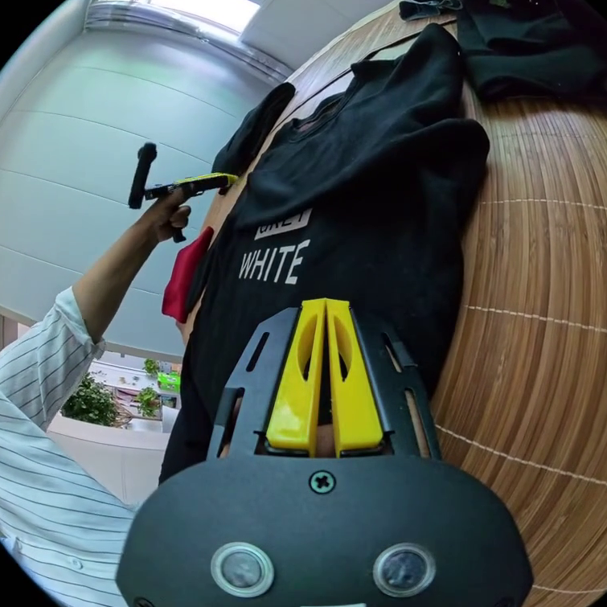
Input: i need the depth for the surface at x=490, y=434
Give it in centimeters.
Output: About 8.3 centimeters
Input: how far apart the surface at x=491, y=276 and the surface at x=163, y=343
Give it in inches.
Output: About 82.4 inches
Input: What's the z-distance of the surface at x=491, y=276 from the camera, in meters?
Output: About 0.107 meters
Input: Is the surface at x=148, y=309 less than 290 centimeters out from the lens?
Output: Yep
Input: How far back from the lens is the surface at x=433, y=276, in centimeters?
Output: About 12.1 centimeters
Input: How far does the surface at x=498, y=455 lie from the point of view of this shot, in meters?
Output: About 0.074 meters
